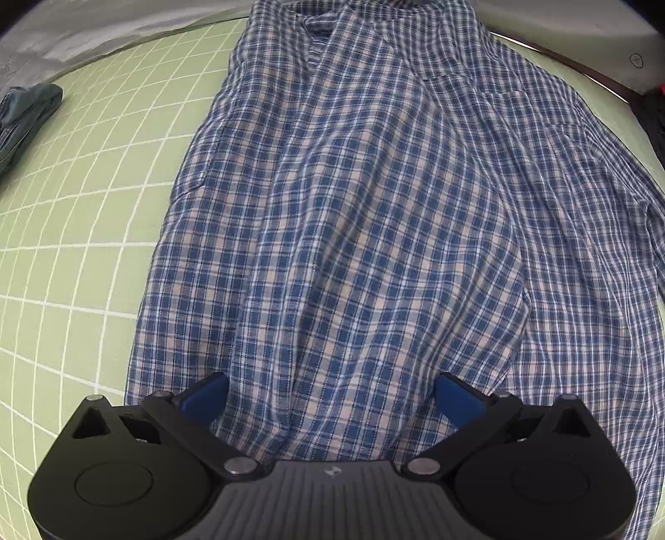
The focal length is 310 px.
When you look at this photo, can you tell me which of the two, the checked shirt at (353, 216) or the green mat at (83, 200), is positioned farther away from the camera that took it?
green mat
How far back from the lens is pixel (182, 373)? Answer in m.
0.152
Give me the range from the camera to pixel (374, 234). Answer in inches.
6.8
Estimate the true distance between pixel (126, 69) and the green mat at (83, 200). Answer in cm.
22.6
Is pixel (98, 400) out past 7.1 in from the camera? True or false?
false
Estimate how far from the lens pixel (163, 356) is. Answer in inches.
5.9
